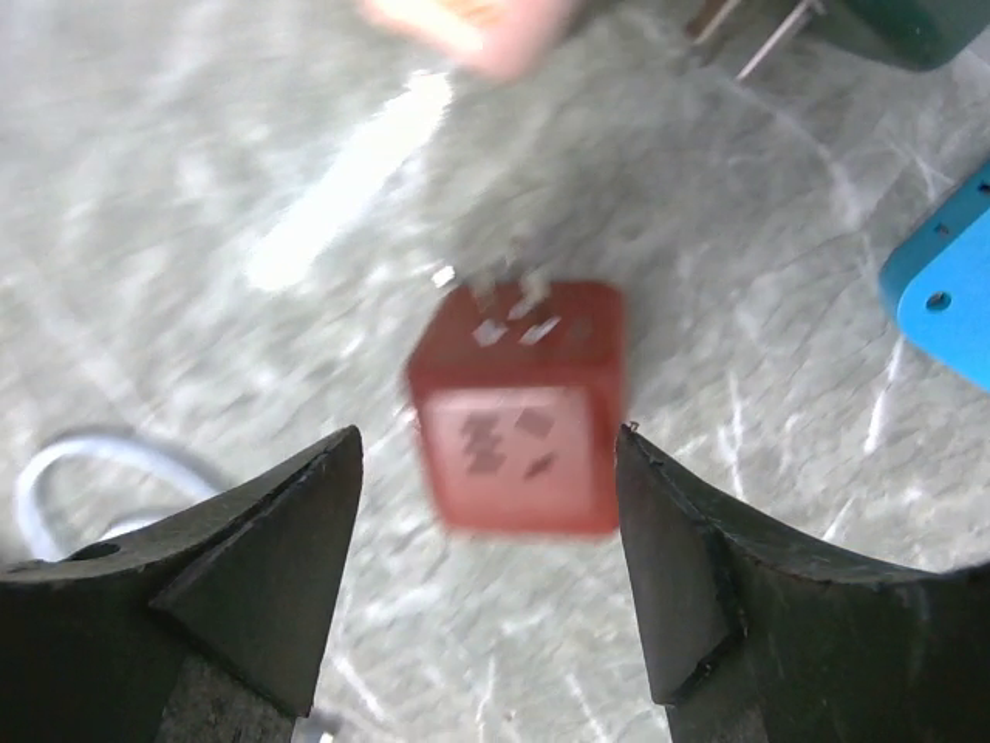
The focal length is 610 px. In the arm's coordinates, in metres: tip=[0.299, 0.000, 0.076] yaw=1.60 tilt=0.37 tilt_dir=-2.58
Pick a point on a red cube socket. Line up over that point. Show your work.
Red cube socket: pixel (517, 395)
Spot straight below the gripper: (490, 430)
Error right in the picture ~ 0.007 m
Error up in the picture ~ 0.011 m
Picture right, in the arm's axes = (cos(yaw), sin(yaw)) = (cos(1.60), sin(1.60)) = (-0.029, 1.000)
Picture up, in the arm's axes = (-sin(yaw), cos(yaw)) = (-1.000, -0.029)
Move = error right * picture right + error up * picture up = 0.007 * (-0.029, 1.000) + 0.011 * (-1.000, -0.029) = (-0.011, 0.007) m
Target = tip + move = (0.299, 0.000) + (-0.011, 0.007) = (0.288, 0.007) m
Length of the move = sqrt((-0.011)**2 + 0.007**2) = 0.013 m
Already lined up (within 0.02 m)? 0.013 < 0.02, so yes
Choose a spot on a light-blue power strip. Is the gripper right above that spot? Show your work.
Light-blue power strip: pixel (936, 277)
Spot straight below the gripper: (490, 430)
Error right in the picture ~ 0.109 m
Error up in the picture ~ 0.031 m
Picture right, in the arm's axes = (cos(yaw), sin(yaw)) = (cos(1.60), sin(1.60)) = (-0.029, 1.000)
Picture up, in the arm's axes = (-sin(yaw), cos(yaw)) = (-1.000, -0.029)
Move = error right * picture right + error up * picture up = 0.109 * (-0.029, 1.000) + 0.031 * (-1.000, -0.029) = (-0.034, 0.108) m
Target = tip + move = (0.299, 0.000) + (-0.034, 0.108) = (0.265, 0.108) m
Length of the move = sqrt((-0.034)**2 + 0.108**2) = 0.113 m
Lined up (within 0.02 m)? 0.113 >= 0.02, so no
